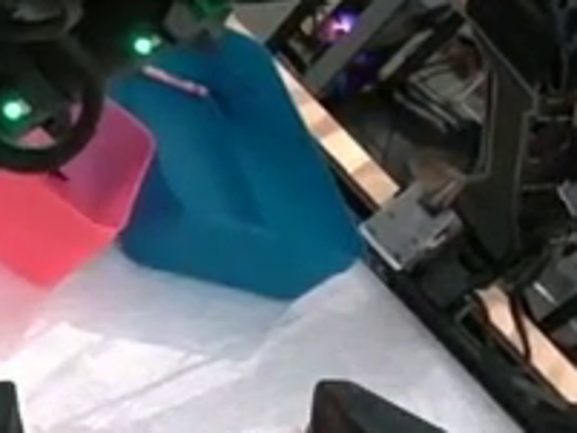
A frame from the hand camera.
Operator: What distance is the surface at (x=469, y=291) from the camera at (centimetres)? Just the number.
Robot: 87.2
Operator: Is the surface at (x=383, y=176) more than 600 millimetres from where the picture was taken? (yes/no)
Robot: yes
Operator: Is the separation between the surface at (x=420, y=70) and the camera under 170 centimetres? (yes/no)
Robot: no
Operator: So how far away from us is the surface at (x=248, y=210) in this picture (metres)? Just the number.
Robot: 0.817
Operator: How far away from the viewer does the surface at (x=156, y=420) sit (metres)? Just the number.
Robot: 0.563
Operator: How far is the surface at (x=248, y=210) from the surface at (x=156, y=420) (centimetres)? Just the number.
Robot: 28.8
